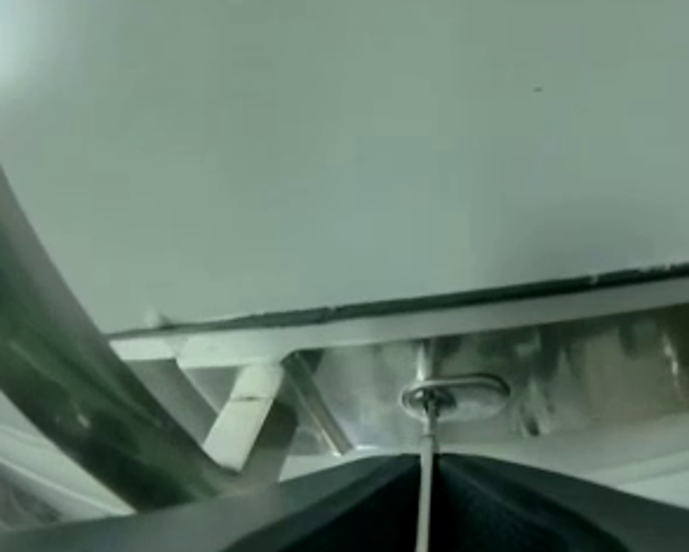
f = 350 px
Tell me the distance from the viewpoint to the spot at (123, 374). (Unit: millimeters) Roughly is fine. 81 mm
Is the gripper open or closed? It looks closed, or nearly so
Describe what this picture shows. A close-up view past dark gripper fingers shows a large pale grey-green panel above a shiny metallic strip with an oval metal ring, and a curved glossy tube on the left.
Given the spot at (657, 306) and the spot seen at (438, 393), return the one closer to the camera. the spot at (657, 306)
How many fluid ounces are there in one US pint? There are 16 US fluid ounces in one US pint.
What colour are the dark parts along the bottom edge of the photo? Black or dark grey
